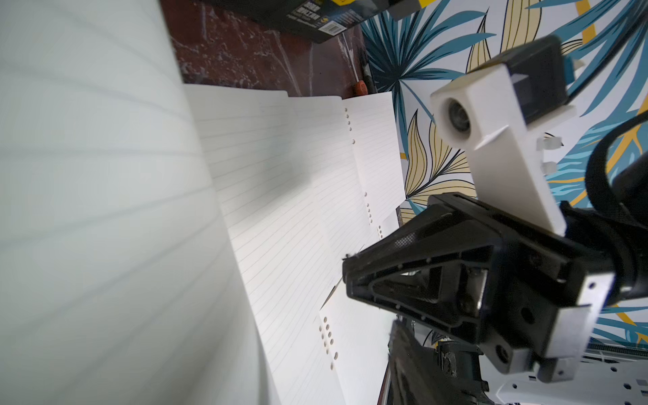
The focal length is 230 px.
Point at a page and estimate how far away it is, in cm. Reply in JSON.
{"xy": [370, 110], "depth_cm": 40.3}
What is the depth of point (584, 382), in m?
0.303
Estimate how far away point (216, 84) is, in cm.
17.0
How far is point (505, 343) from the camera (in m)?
0.118
